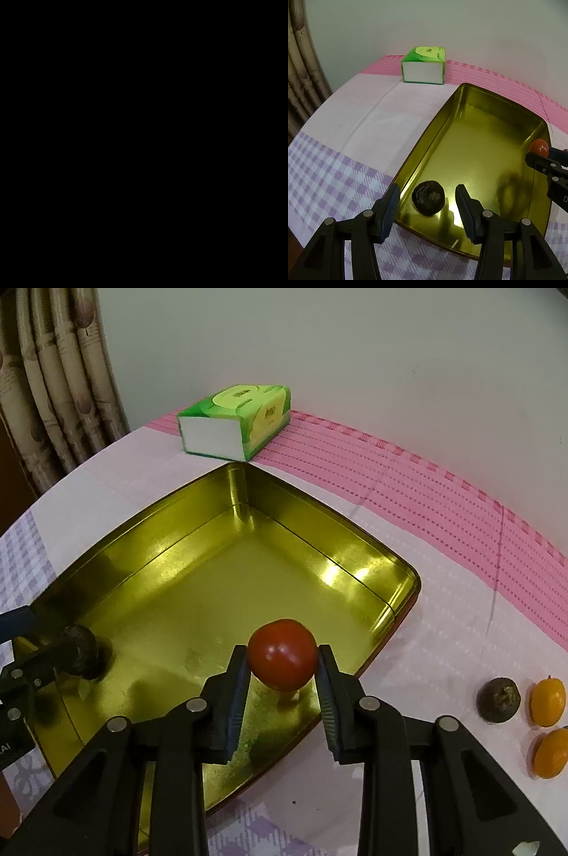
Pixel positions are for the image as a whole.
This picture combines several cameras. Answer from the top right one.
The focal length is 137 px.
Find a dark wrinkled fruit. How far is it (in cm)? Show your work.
Location: (428, 198)
Opposite edges: (414, 207), (443, 188)
Apparent size = sqrt((443 - 414)^2 + (207 - 188)^2) = 35 px
True size: about 3.6 cm
Depth = focal length * true size / apparent size = 137 * 3.6 / 35 = 14.1 cm
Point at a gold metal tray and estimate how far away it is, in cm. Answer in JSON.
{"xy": [471, 106], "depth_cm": 24.8}
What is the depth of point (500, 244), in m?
0.048
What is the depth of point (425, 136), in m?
0.157
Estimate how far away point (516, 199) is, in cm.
15.4
